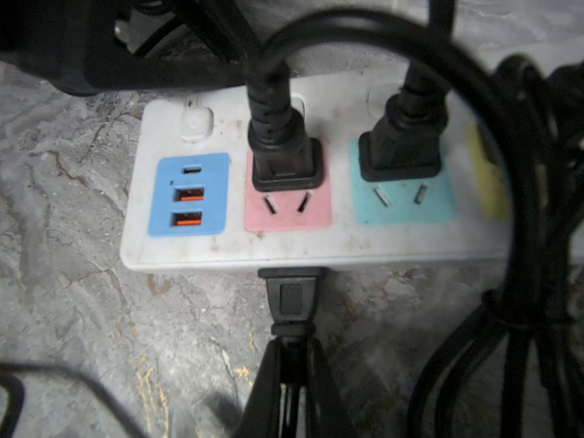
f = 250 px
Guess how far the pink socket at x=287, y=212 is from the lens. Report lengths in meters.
Around 0.095 m.

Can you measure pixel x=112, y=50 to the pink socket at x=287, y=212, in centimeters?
Roughly 8.7 cm.

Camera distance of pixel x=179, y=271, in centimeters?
It's roughly 10.5 cm from the lens.

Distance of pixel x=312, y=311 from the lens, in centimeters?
It's roughly 9.2 cm from the lens.

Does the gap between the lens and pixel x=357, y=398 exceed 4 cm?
Yes

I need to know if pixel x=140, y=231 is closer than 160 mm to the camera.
Yes

